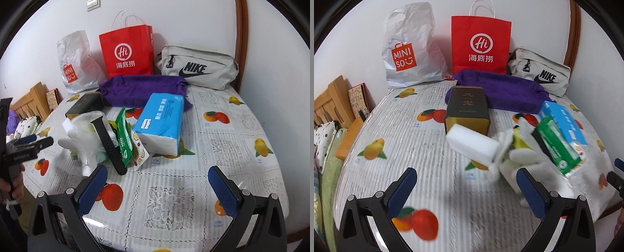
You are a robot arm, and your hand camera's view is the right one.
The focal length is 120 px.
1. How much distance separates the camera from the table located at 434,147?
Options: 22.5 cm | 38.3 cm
22.5 cm
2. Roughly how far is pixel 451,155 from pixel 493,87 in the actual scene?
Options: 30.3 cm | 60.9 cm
30.3 cm
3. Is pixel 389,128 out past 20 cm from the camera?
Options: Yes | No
Yes
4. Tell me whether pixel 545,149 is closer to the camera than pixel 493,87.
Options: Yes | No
Yes
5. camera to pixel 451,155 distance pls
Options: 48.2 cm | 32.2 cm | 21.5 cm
21.5 cm
